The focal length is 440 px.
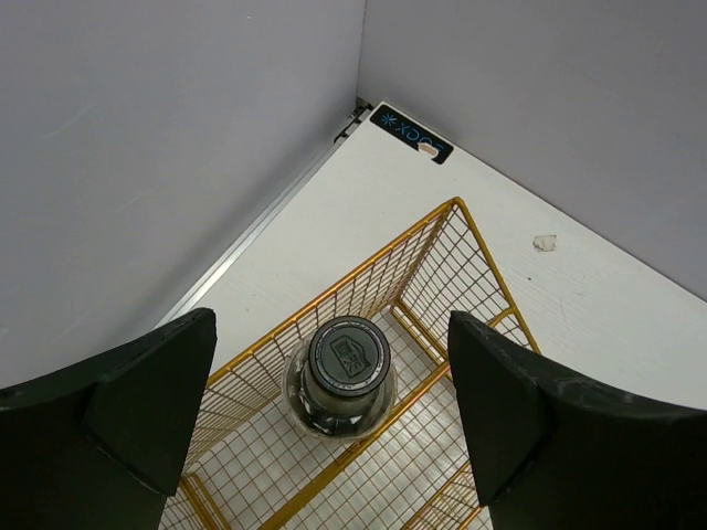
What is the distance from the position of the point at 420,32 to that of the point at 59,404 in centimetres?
48.8

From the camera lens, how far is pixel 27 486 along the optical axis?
65 millimetres

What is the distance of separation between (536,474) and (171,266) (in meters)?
0.43

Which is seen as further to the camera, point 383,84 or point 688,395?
point 383,84

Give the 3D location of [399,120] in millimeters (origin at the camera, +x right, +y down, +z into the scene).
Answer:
(70, -191, 558)

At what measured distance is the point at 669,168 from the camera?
0.40 metres

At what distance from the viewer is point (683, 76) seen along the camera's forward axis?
0.34 meters

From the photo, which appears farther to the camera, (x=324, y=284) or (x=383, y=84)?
(x=383, y=84)

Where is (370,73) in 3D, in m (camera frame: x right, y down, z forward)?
(0.032, -0.248, 0.547)

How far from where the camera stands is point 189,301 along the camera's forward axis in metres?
0.47

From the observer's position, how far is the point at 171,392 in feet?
0.38

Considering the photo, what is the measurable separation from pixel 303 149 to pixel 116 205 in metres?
0.27

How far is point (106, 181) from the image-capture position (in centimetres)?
30.9

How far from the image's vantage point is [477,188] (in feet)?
1.74

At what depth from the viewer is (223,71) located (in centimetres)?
34.3

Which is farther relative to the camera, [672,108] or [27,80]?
[672,108]

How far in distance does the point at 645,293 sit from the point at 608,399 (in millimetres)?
514
